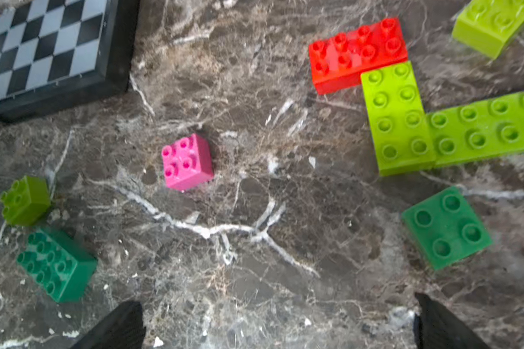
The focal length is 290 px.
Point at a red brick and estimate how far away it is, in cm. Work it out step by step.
Location: (357, 54)
Endpoints: (310, 71), (404, 41)
Span in pixels = sqrt((404 - 310)^2 + (71 - 41)^2) = 99 px
True span: about 6.3 cm
Distance = focal length * true span / span in pixels = 290 * 6.3 / 99 = 18.5 cm
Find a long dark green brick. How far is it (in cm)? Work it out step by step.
Location: (57, 265)
Endpoints: (27, 237), (85, 289)
Span in pixels = sqrt((85 - 27)^2 + (289 - 237)^2) = 78 px
True span: about 6.6 cm
Distance = focal length * true span / span in pixels = 290 * 6.6 / 78 = 24.5 cm
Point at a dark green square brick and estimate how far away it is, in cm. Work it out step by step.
Location: (445, 228)
Endpoints: (417, 243), (475, 213)
Span in pixels = sqrt((475 - 417)^2 + (243 - 213)^2) = 65 px
True span: about 3.3 cm
Distance = focal length * true span / span in pixels = 290 * 3.3 / 65 = 14.7 cm
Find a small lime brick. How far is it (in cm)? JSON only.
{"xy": [24, 200], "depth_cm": 26.9}
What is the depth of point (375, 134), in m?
0.183
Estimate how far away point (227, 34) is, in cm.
27.4
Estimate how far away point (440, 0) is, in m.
0.215
